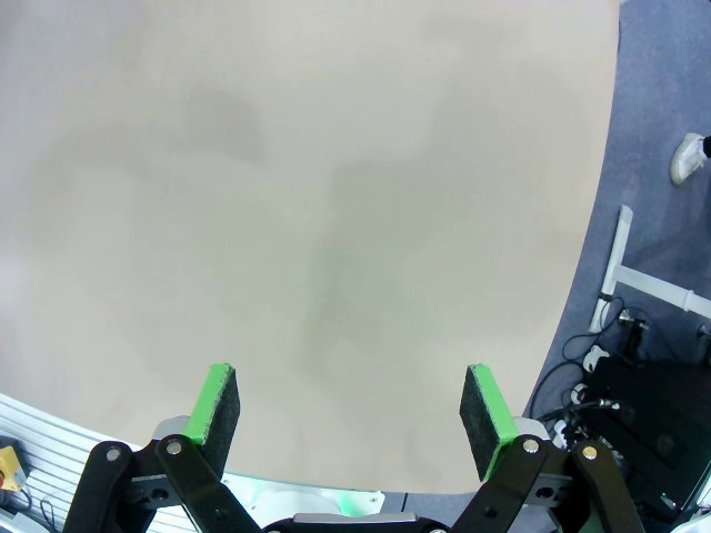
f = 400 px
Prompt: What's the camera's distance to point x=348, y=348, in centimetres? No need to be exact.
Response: 33

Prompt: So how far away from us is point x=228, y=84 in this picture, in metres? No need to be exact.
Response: 0.27

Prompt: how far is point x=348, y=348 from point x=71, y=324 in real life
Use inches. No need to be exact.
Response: 10

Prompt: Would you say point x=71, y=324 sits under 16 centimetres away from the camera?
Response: No

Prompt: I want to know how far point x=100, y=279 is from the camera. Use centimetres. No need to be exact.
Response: 29

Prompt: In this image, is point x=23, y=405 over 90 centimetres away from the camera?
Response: No

